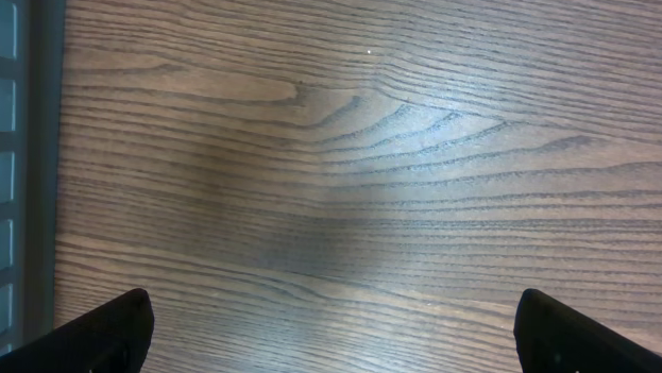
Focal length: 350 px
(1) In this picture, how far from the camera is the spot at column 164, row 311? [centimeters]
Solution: 23.8cm
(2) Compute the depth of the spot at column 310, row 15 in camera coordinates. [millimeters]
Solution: 210mm
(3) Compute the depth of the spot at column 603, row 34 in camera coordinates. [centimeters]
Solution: 21.0cm
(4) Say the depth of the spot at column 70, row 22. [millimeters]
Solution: 213mm
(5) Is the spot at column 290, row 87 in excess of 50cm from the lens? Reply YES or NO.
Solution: NO
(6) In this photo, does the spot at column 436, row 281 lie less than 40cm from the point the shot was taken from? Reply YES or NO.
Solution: YES
